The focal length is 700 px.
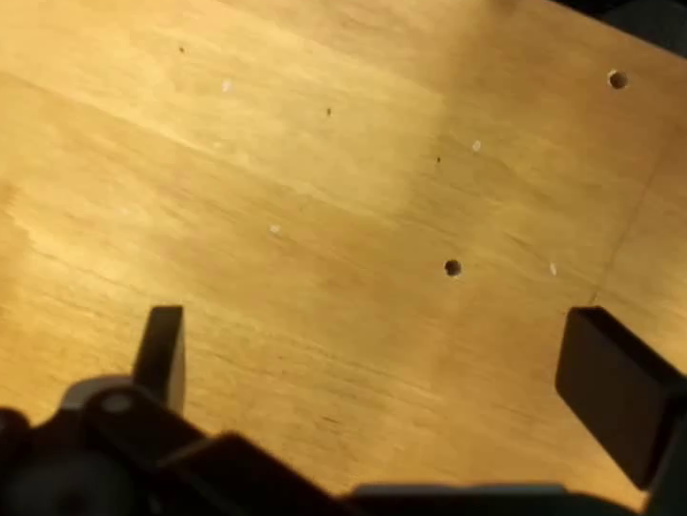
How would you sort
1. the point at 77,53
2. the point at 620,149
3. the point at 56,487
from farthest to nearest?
the point at 620,149 > the point at 77,53 > the point at 56,487

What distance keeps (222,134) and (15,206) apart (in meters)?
0.12

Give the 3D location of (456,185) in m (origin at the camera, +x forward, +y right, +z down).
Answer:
(0.396, 0.061, -0.040)

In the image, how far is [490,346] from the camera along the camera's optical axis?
0.41m

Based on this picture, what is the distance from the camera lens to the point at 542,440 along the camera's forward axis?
0.42 meters

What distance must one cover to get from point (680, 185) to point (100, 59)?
324mm

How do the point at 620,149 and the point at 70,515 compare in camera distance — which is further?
the point at 620,149

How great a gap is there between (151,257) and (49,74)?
11.4 cm

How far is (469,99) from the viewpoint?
39.3 centimetres

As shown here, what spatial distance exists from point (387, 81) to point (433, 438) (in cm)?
20.3

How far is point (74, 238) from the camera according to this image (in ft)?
1.24

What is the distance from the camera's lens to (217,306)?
38.9 cm

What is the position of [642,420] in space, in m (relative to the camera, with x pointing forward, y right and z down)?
(0.138, 0.055, 0.030)

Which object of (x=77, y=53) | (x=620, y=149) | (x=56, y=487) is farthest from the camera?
(x=620, y=149)

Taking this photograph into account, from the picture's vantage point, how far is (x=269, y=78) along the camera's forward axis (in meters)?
0.38

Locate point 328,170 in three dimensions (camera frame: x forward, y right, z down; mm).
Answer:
(388, -9, -48)

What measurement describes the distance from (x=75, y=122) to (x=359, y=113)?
0.513ft

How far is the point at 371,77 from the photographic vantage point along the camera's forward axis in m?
0.39

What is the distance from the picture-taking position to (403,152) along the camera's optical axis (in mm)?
392

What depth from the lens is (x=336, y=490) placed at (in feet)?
1.34

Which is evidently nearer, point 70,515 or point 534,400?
point 70,515

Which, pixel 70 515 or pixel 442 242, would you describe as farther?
pixel 442 242

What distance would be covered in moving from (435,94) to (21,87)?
0.744ft
